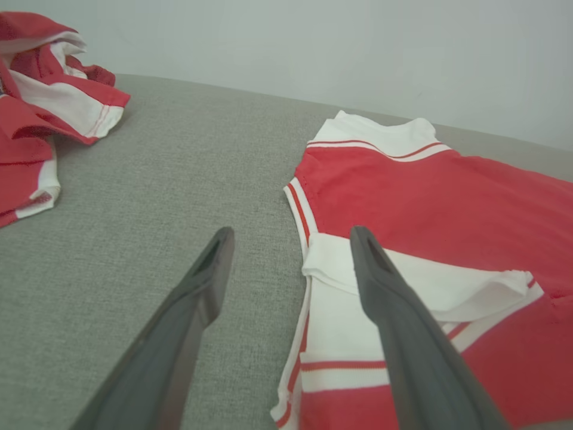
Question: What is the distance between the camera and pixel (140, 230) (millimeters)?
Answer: 200 millimeters

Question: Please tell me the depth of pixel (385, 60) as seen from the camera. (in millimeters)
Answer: 562 millimeters

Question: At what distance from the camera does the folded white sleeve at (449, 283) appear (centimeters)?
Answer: 18.3 centimeters

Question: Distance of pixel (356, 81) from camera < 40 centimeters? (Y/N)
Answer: N

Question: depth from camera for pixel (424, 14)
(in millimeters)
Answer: 514 millimeters

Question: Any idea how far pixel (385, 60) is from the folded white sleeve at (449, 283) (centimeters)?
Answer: 52.0 centimeters

